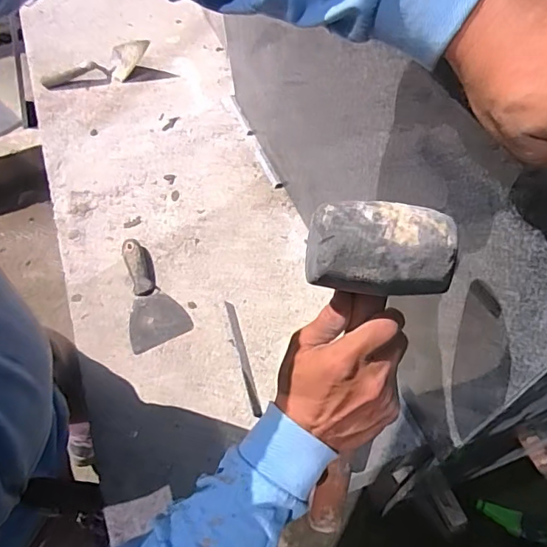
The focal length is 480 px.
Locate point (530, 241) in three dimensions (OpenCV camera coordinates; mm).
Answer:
(163, -20, 309)

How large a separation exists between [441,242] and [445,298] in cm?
15.6

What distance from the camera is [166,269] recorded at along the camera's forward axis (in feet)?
2.73

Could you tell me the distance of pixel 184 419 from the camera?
0.69 meters

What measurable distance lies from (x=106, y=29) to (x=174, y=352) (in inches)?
38.78

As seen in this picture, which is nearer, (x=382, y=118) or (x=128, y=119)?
(x=382, y=118)

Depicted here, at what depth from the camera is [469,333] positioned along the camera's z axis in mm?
725

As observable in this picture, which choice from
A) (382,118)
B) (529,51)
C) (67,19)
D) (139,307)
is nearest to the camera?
(529,51)

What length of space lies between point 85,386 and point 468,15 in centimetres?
69.6

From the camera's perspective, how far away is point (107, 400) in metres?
0.71

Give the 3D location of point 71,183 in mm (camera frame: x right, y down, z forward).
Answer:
(-410, -183, 974)

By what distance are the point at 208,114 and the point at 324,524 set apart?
848 mm

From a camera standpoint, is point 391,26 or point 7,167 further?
point 7,167

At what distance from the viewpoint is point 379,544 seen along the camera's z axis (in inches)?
49.71

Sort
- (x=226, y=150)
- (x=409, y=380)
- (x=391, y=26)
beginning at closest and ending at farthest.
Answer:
(x=391, y=26)
(x=409, y=380)
(x=226, y=150)

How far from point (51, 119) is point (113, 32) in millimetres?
352

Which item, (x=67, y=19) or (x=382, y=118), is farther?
(x=67, y=19)

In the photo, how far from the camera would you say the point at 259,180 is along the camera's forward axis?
92.4 centimetres

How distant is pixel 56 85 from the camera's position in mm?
1143

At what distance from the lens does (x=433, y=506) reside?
1.18 metres

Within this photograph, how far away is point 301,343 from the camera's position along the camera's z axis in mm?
364

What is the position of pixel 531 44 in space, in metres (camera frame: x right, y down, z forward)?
(0.119, -0.106, 0.222)

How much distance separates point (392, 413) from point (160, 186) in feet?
2.35
